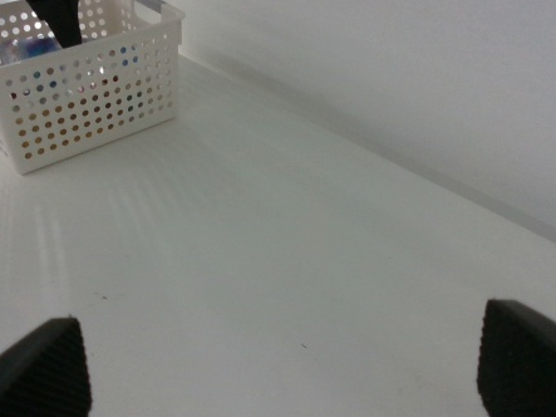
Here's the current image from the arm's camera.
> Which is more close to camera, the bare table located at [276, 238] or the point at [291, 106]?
bare table located at [276, 238]
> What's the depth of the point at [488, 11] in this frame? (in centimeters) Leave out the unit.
62.5
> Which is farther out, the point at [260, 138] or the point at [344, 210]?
point at [260, 138]
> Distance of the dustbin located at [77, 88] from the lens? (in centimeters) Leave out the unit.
65.3
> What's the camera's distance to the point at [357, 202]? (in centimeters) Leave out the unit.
64.5
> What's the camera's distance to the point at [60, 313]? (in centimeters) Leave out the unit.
50.0
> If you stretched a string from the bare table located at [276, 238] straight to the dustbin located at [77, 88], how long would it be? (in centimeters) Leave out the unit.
29.5
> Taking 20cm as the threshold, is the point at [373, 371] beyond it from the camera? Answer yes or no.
yes
